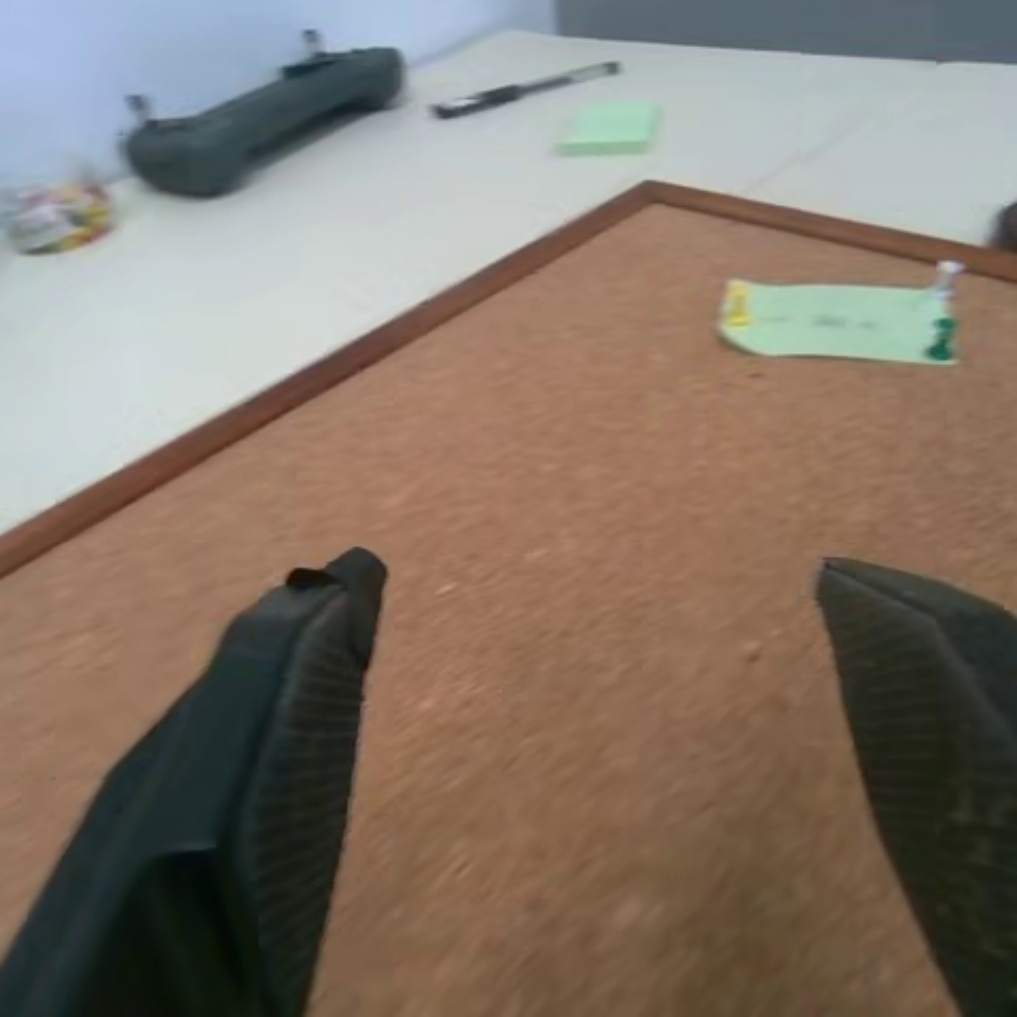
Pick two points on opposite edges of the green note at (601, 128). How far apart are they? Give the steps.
Physical size ≈ 5.3 cm
Edge pixels: (571, 128), (655, 128)
Size in pixels = 655 - 571 = 84 px
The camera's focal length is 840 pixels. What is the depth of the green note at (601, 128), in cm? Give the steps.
Depth = focal length × physical size / size in pixels = 840 × 5.3 / 84 = 53.0 cm
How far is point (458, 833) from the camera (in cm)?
16.4
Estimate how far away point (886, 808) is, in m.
0.087
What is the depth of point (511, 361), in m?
0.298
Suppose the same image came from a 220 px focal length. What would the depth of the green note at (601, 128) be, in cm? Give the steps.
Depth = focal length × physical size / size in pixels = 220 × 5.3 / 84 = 13.9 cm
